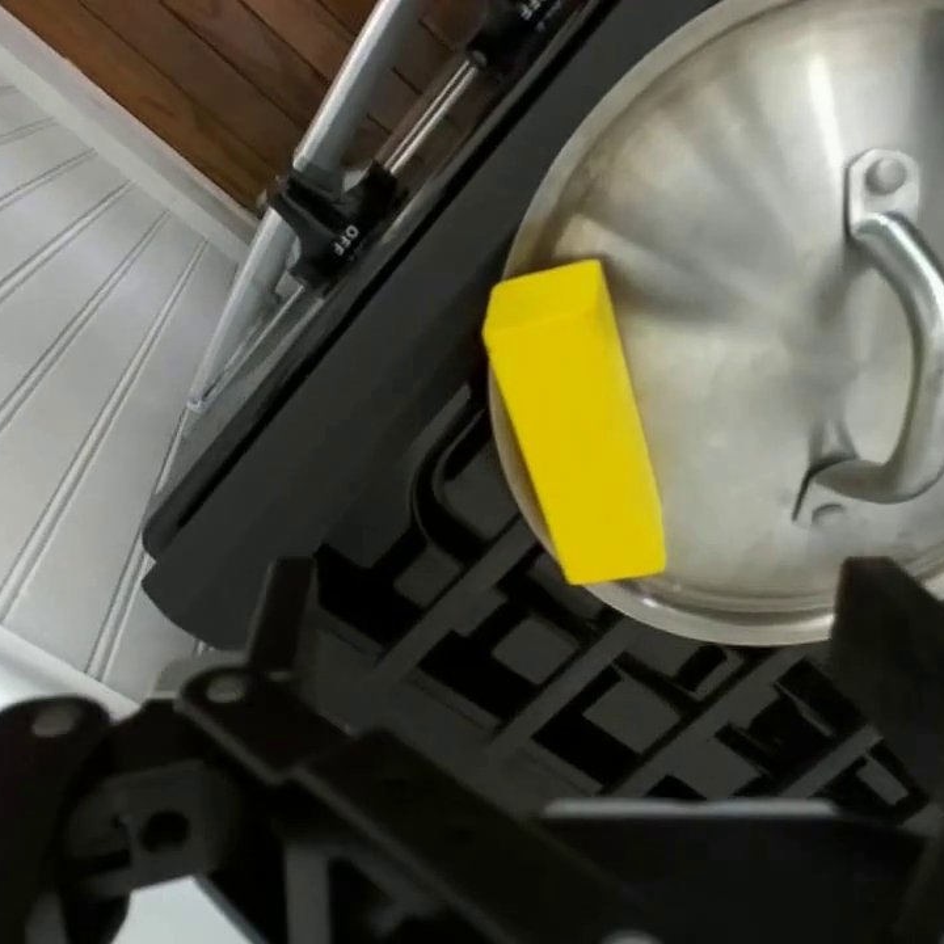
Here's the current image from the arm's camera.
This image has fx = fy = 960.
The true width of the whole block seen at (577, 426) is 3 cm.
From one end to the other, the whole block seen at (577, 426) is roughly 8 cm.
The picture puts the whole block seen at (577, 426) at a depth of 23 cm.
The straight-line distance between the whole block seen at (577, 426) and the steel lid seen at (734, 354) is 6 cm.
